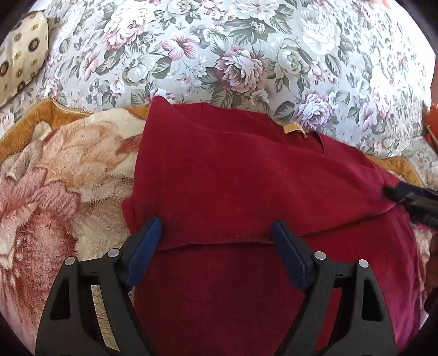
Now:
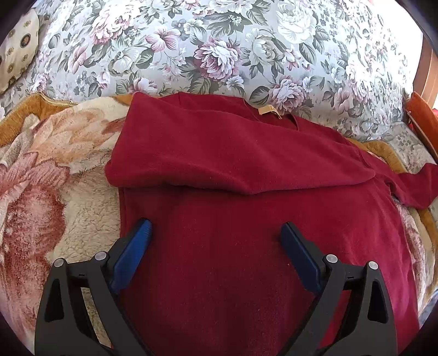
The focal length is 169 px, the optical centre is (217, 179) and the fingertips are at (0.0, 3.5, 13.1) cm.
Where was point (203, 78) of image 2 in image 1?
[226, 91]
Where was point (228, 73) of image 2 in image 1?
[252, 86]
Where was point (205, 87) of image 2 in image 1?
[228, 101]
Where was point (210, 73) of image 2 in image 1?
[233, 86]
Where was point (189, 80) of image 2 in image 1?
[209, 93]
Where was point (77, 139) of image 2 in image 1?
[88, 158]
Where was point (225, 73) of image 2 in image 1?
[249, 86]
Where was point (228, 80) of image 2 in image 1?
[252, 94]
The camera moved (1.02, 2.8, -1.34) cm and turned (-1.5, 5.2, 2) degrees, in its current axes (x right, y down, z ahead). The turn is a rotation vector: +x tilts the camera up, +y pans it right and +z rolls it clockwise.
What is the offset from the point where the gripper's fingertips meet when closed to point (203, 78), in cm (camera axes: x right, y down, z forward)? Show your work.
In image 1: (226, 91)
Lens distortion: too large to triangulate
Depth ≈ 26.2 cm
Right of the camera ≈ -2.4 cm
Down from the camera ≈ -18.0 cm
From the fingertips = (right, down, depth) - fingertips = (-2.4, -18.0, 26.2) - (0.0, 3.5, 13.1) = (-2.4, -21.5, 13.1) cm
Between the fingers? no
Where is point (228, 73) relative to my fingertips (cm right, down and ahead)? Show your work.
In image 1: (252, 86)
Lens distortion: too large to triangulate
Depth ≈ 26.0 cm
Right of the camera ≈ 2.0 cm
Down from the camera ≈ -19.0 cm
From the fingertips = (right, down, depth) - fingertips = (2.0, -19.0, 26.0) - (0.0, 3.5, 13.1) = (2.0, -22.5, 12.9) cm
Between the fingers? no
